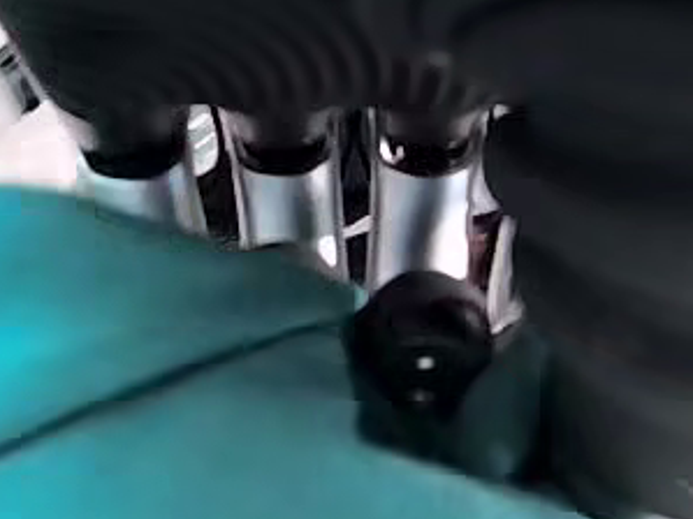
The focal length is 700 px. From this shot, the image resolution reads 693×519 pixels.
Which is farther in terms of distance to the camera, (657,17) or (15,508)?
(15,508)

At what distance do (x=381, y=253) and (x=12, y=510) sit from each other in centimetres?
8.5

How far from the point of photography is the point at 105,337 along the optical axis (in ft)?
0.28

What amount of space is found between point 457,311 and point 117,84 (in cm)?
5.2

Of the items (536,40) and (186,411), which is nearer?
(536,40)

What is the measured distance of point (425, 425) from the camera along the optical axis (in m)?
0.09

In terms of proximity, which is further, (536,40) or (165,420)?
(165,420)

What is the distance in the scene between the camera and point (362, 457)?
0.09 m

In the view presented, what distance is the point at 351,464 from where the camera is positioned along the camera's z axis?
0.08 meters

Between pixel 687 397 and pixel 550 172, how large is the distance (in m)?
0.03

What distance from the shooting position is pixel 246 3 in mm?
75

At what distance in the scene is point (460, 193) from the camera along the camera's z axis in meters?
0.13

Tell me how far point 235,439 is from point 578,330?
1.67 inches

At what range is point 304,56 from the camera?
81 millimetres

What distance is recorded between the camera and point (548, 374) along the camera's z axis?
0.277 ft

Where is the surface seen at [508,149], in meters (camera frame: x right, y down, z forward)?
(0.016, -0.010, 0.072)

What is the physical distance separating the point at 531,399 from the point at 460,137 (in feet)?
0.17

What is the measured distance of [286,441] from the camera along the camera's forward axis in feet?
0.28

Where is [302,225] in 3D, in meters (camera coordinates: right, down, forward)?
(-0.009, -0.006, 0.148)

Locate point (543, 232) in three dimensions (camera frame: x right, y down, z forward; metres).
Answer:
(0.019, -0.002, 0.070)
